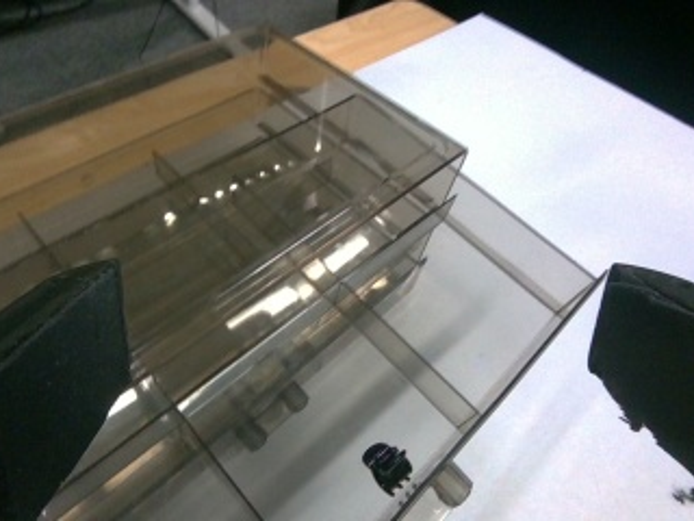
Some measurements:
pixel [328, 424] camera distance	23 centimetres.
distance from camera to pixel [664, 435]	8 centimetres.
depth reading for pixel [152, 163]	25 centimetres.
lens-to-pixel [664, 209] distance	37 centimetres.
viewer distance to pixel [5, 92]	119 centimetres.
camera-nearest of pixel [632, 287] and pixel [400, 417]	Pixel [632, 287].
